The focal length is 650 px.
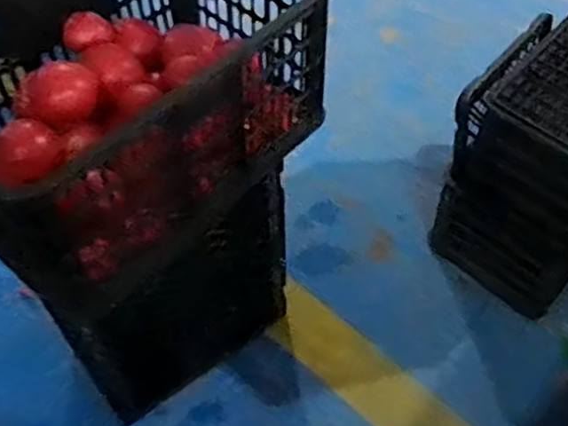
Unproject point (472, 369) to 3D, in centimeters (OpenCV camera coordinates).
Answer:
(41.5, 33.7, 141.6)

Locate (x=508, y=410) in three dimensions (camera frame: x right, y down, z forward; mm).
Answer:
(486, 420, 1399)

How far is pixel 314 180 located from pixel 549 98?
0.684 meters

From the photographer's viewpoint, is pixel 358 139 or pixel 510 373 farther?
pixel 358 139

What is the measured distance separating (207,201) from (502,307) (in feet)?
2.794

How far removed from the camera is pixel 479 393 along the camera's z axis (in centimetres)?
140.1

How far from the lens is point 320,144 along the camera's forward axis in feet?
5.650

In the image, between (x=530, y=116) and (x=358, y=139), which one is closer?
(x=530, y=116)

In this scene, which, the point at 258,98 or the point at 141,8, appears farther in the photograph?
the point at 141,8

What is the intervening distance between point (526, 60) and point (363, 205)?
586mm

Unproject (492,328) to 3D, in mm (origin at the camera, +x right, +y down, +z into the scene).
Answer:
(469, 256, 1443)

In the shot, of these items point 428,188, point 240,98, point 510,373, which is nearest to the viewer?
point 240,98

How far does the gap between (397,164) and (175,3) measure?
78.4 cm

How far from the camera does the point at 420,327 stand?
4.810 ft

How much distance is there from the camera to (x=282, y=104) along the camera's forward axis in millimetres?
932

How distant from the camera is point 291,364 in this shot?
55.31 inches

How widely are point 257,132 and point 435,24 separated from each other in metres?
1.639

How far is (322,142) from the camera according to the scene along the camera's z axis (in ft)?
5.661

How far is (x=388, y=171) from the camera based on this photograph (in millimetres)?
1676

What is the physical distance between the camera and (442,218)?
1.466m

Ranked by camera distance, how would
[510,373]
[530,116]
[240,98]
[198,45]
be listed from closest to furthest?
1. [240,98]
2. [198,45]
3. [530,116]
4. [510,373]

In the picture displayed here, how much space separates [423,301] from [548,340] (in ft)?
0.946

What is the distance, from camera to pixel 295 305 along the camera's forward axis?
1.595 m
